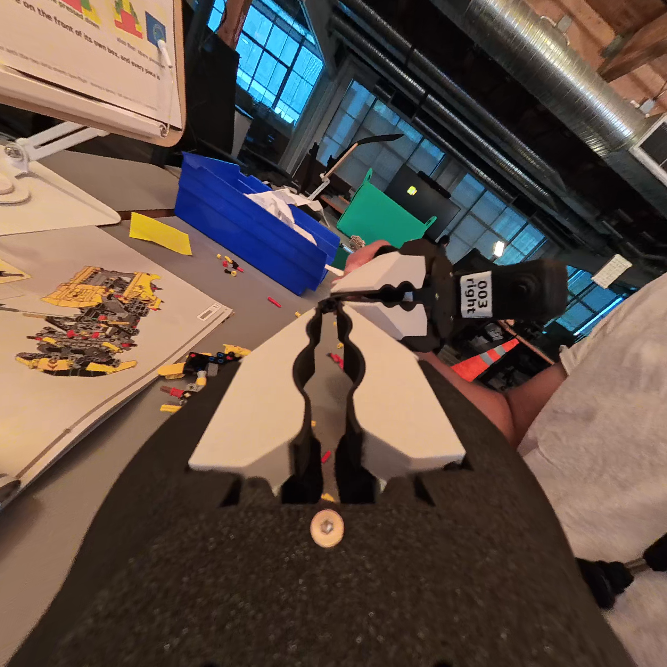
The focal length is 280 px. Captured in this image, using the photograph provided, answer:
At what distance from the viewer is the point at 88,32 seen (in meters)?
0.24

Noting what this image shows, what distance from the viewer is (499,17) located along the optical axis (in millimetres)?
2448

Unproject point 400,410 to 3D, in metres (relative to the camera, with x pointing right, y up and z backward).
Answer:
(0.018, -0.021, -0.077)

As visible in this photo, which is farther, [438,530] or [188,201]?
[188,201]

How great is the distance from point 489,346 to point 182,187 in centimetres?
406.5

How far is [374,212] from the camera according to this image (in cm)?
136.4

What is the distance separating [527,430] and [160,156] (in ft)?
2.84

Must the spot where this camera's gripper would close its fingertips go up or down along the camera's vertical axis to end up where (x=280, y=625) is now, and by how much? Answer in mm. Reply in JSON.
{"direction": "down", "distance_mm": 56}

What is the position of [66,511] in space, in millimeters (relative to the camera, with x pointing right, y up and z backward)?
(-144, -96, -150)

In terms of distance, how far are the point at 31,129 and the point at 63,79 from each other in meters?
2.29

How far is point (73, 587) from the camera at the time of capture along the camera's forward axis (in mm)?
47

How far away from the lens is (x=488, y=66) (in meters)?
3.86

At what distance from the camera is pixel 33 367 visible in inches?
7.11

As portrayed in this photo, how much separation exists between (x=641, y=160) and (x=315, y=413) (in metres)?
4.21

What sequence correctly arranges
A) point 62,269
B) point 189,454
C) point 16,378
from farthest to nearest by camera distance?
point 62,269 → point 16,378 → point 189,454

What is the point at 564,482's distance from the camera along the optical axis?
0.884 feet

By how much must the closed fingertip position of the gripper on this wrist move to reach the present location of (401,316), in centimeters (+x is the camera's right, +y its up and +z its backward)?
(4.6, -0.3, -3.9)

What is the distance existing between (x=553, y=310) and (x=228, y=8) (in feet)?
15.86

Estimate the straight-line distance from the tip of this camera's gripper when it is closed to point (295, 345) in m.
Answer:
0.06

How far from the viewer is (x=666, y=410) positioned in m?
0.22

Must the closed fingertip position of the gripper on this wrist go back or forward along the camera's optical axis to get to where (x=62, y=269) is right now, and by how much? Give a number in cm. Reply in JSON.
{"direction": "forward", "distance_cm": 11.4}

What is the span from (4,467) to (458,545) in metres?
0.21

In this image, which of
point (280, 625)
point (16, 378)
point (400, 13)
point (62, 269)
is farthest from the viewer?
point (400, 13)

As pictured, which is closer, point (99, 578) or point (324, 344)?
point (99, 578)

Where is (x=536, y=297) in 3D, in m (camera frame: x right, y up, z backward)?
(0.150, 0.027, -0.206)

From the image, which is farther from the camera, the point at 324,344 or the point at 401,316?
the point at 324,344

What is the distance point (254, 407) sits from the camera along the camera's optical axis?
0.08m
